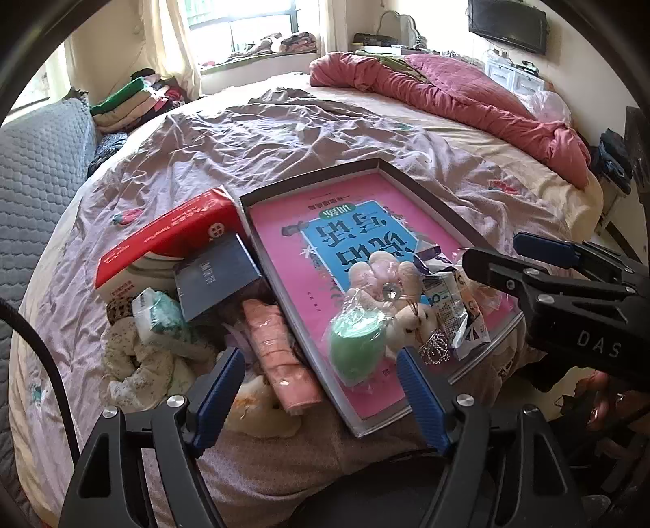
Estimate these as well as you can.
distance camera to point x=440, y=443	62 millimeters
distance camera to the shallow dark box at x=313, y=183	339 millimeters
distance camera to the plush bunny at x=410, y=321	181 millimeters
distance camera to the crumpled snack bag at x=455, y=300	189 millimeters
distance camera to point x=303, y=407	151 millimeters
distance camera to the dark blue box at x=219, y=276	197 millimeters
